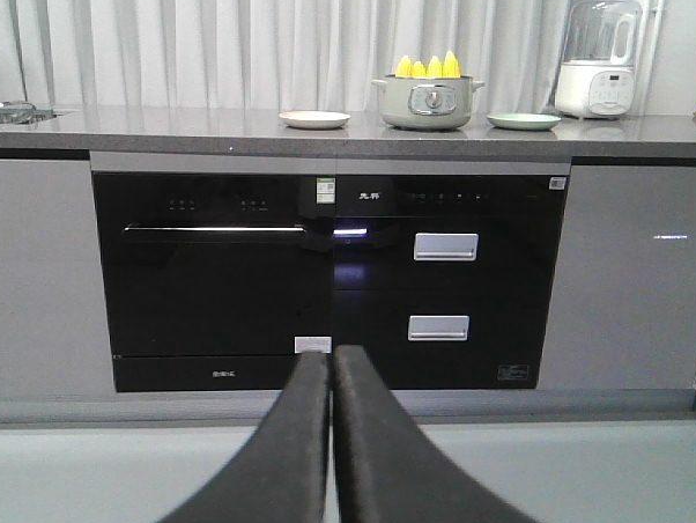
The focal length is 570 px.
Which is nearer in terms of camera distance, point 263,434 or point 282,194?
point 263,434

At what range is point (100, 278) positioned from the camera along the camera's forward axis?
1.42m

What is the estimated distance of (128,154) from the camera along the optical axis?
4.350 ft

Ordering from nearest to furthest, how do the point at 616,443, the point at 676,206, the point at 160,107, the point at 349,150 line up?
the point at 349,150
the point at 676,206
the point at 616,443
the point at 160,107

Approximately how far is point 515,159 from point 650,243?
1.633 ft

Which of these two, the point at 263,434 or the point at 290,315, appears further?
the point at 290,315

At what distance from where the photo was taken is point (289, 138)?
134.8 centimetres

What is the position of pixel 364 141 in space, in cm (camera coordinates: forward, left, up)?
(135.6, -3.9, 28.3)

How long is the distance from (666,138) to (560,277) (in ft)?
1.42

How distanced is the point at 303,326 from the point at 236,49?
94.6 cm

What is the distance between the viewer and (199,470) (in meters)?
1.42

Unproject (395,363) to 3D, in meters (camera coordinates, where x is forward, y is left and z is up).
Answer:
(1.652, -0.134, -0.291)

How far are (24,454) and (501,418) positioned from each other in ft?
4.34

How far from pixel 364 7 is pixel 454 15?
28.8cm

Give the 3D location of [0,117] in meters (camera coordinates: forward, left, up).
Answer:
(1.455, 0.896, 0.372)

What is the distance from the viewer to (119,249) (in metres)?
1.40

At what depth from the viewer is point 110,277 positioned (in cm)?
142.3

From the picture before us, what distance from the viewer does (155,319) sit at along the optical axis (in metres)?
1.48

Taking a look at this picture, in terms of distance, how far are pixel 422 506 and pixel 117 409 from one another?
5.466ft

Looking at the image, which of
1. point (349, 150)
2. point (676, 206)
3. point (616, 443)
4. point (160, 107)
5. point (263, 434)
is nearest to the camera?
point (263, 434)

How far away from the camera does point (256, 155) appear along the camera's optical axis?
1356 millimetres

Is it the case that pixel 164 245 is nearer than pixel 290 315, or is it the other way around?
pixel 164 245

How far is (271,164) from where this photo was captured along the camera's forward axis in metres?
1.36
